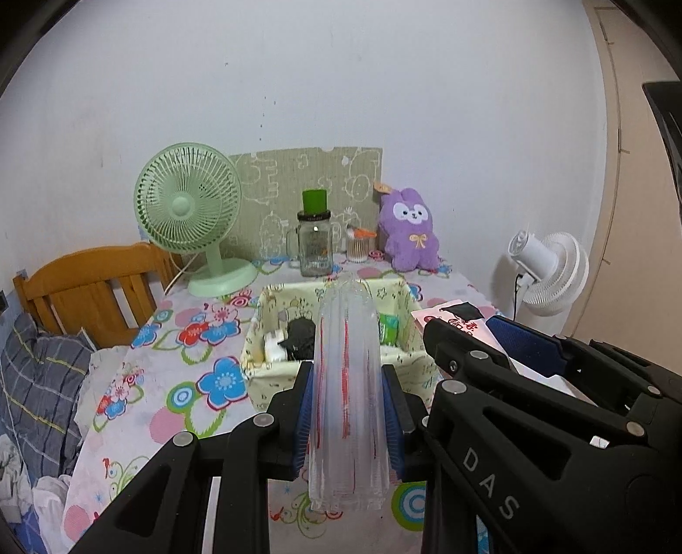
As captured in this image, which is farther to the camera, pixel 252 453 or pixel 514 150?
pixel 514 150

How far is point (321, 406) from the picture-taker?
9.1cm

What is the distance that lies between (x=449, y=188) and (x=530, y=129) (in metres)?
0.411

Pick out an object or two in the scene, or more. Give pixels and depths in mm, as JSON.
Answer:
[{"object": "fabric basket", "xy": [263, 371], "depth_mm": 219}, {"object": "flower-patterned bench", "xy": [202, 344], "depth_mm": 390}]

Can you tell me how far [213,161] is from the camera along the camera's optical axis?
396 mm

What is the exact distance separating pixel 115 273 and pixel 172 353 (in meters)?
0.486

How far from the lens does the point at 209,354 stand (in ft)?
1.219

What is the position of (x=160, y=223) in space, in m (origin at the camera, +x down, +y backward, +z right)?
(-0.104, -0.404, -0.326)

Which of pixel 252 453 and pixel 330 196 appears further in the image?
pixel 330 196

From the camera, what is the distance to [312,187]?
65.3cm

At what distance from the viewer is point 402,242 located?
60.6 cm

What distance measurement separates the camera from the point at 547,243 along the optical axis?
0.692 metres

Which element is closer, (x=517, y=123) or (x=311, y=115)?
(x=311, y=115)

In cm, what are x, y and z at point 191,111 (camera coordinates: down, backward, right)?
(-42.4, -50.3, -37.1)

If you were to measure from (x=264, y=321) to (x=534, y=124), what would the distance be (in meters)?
0.997

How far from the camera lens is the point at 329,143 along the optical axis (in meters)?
0.610

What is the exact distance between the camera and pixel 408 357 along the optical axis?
23.1 centimetres

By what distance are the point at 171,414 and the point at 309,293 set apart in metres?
0.253
